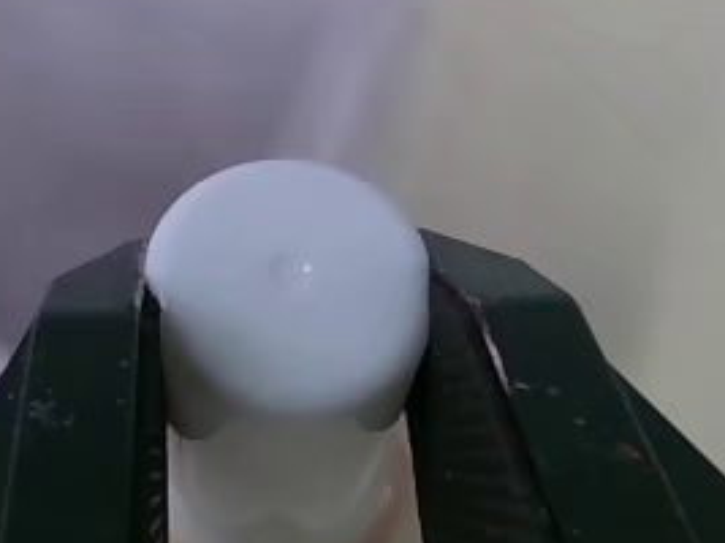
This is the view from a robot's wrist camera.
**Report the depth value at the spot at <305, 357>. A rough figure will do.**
~8 centimeters

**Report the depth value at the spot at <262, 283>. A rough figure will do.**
~8 centimeters

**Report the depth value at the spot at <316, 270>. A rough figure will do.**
~9 centimeters

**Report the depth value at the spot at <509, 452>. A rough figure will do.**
~7 centimeters

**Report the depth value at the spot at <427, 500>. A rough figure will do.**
~9 centimeters

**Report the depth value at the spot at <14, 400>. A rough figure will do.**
~7 centimeters

